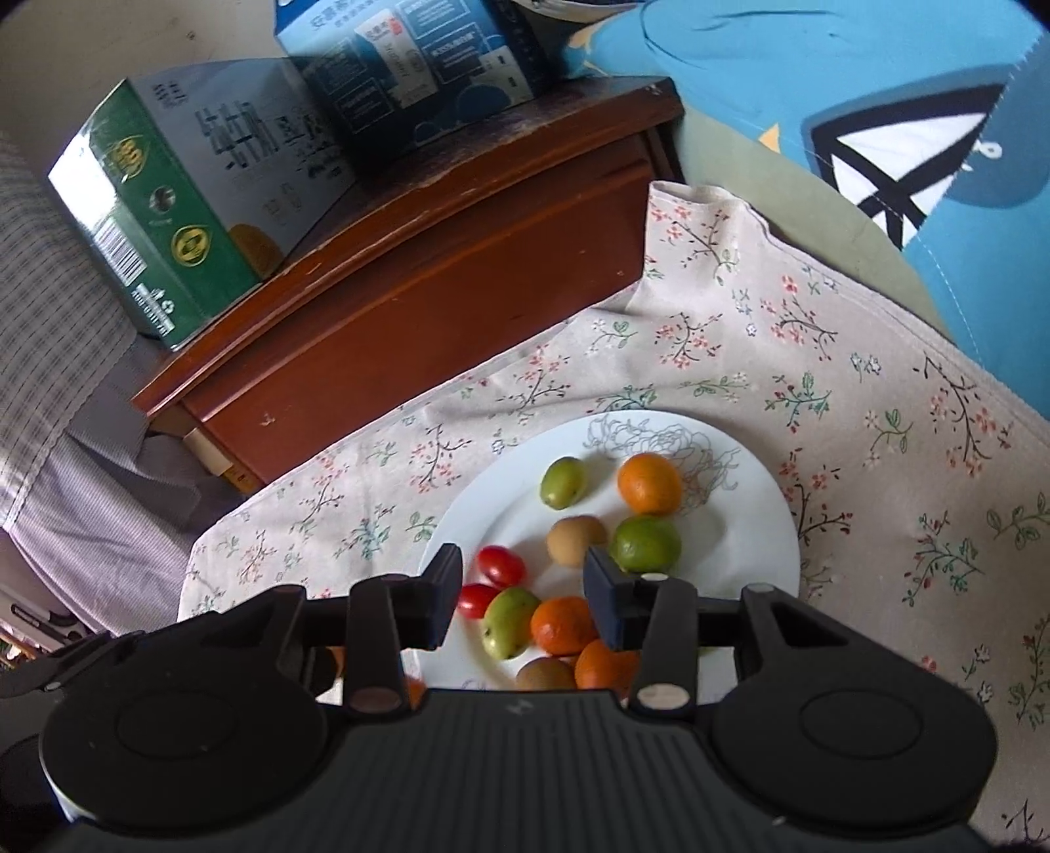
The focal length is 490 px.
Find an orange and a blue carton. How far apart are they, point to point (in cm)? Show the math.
Orange: at (647, 481), depth ≈ 23.0 cm
Blue carton: at (402, 72), depth ≈ 39.8 cm
Gap across the image ≈ 44.9 cm
Depth gap = 39.8 - 23.0 = 16.8 cm
Total distance = √(gap across the image² + depth gap²) = √(44.9² + 16.8²) = 47.9 cm
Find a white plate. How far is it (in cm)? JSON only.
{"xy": [734, 522], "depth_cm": 22.1}
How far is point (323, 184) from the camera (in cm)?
42.9
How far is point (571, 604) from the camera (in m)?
0.20
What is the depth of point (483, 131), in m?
0.35
